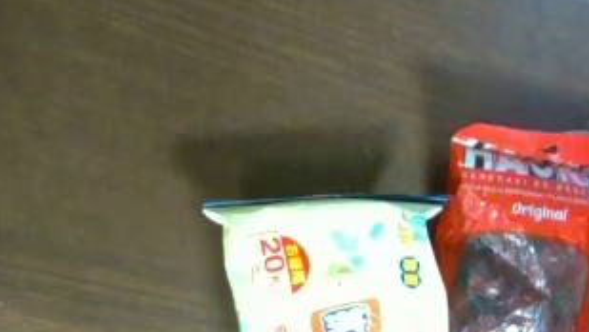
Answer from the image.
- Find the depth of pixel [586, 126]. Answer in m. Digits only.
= 0.428
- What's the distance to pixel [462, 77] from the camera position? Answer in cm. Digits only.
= 40.8
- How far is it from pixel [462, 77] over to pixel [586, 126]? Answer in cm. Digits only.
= 9.0
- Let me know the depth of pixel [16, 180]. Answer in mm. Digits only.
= 346
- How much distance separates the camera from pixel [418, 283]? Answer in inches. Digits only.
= 14.1
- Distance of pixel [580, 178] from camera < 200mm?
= No
